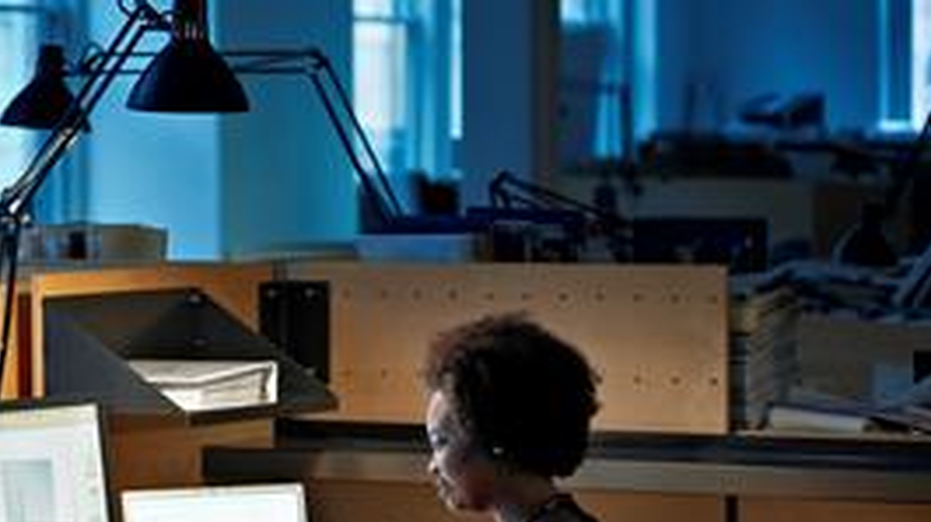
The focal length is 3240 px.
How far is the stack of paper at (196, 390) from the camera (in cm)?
528.5
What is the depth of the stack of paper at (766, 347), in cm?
541.4
